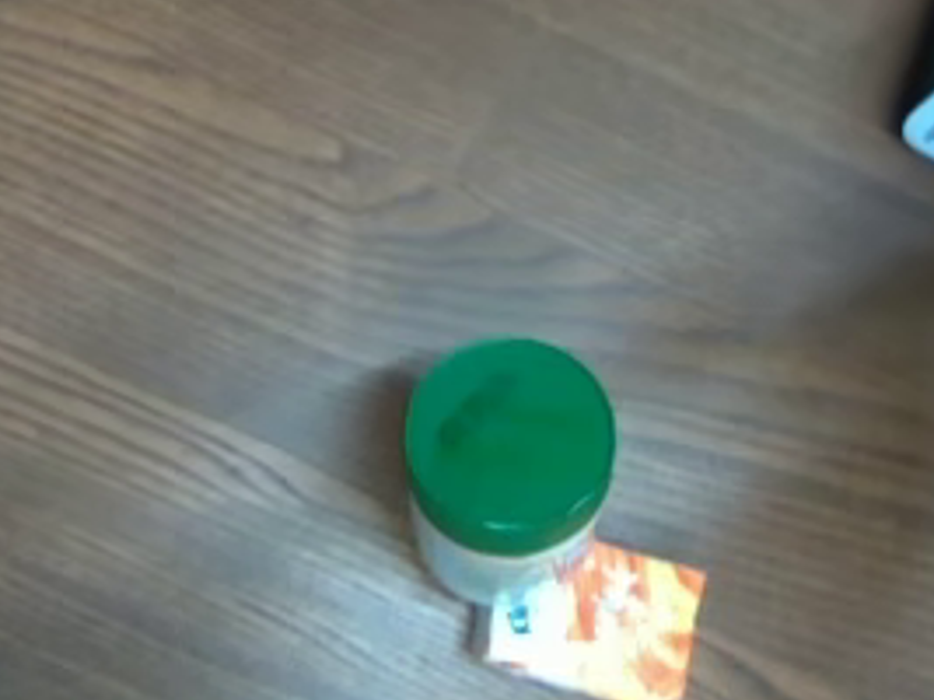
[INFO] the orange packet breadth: 0.069m.
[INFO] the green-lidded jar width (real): 0.061m.
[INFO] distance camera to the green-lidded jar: 0.355m.
